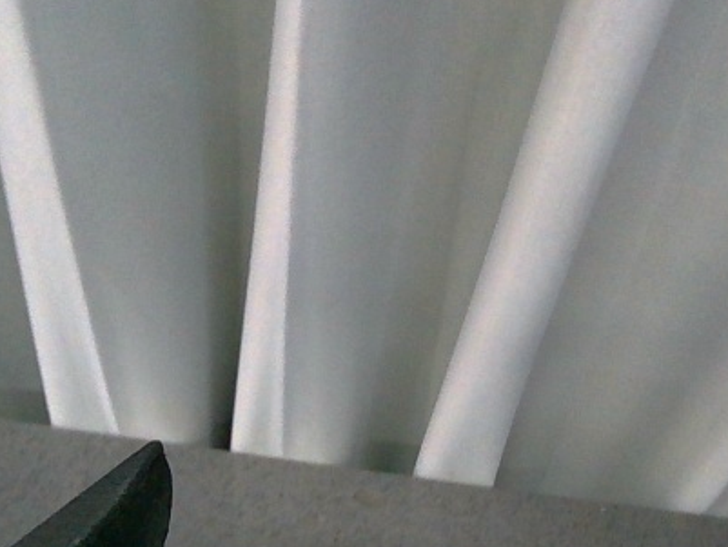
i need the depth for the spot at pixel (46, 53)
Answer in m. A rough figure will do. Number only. 0.33
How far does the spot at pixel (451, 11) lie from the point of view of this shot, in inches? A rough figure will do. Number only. 14
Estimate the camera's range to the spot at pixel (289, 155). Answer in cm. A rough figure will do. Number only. 35
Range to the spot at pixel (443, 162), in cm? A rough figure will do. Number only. 42
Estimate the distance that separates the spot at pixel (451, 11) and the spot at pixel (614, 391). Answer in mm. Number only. 284
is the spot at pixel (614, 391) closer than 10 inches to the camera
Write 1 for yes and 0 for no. 0
